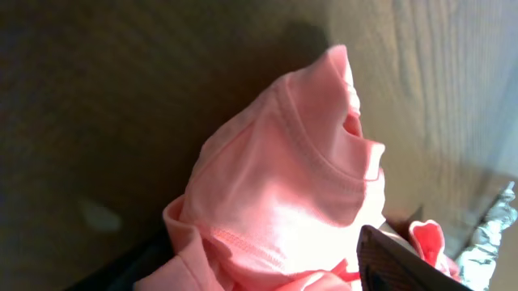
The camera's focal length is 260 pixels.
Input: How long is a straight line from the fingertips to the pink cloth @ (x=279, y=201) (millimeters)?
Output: It's 19mm.
